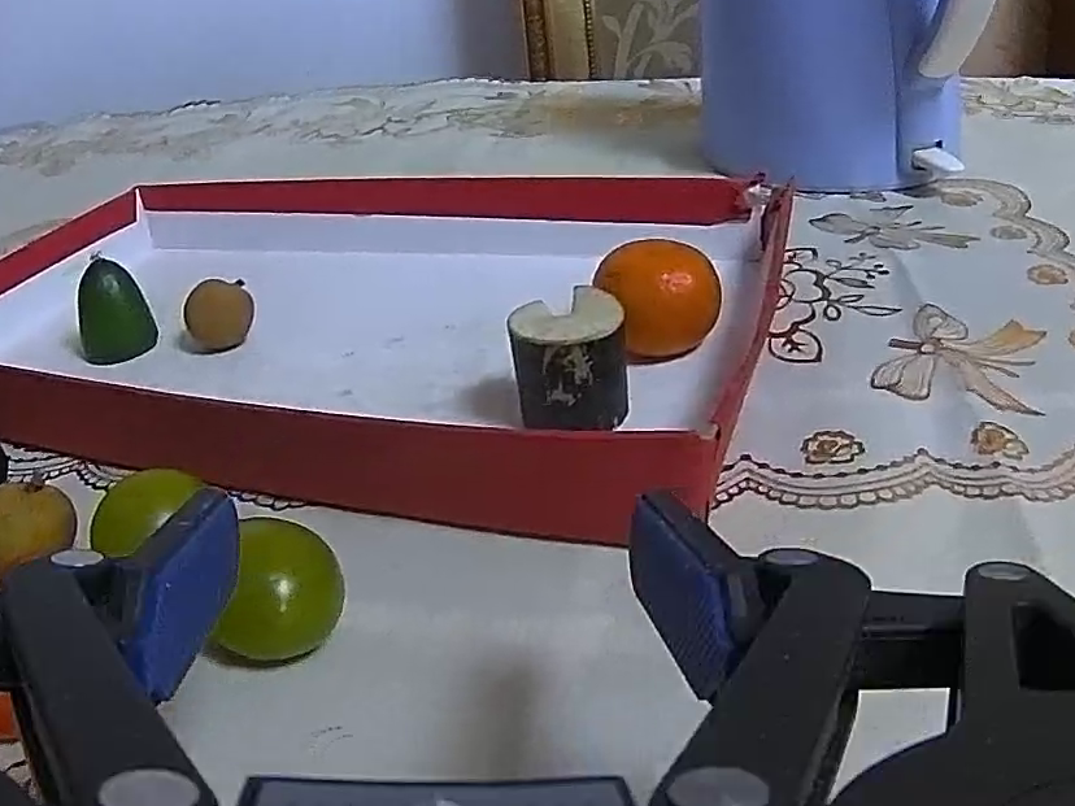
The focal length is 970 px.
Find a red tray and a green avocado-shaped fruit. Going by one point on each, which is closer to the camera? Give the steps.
Red tray: at (429, 393), depth ~ 32.0 cm
Green avocado-shaped fruit: at (118, 329), depth ~ 36.2 cm
Compare the depths: 32.0 < 36.2
Closer: red tray
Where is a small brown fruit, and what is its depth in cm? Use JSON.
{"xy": [17, 522], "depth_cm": 23.7}
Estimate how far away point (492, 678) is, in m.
0.197
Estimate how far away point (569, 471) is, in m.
0.226
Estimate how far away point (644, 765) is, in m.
0.168
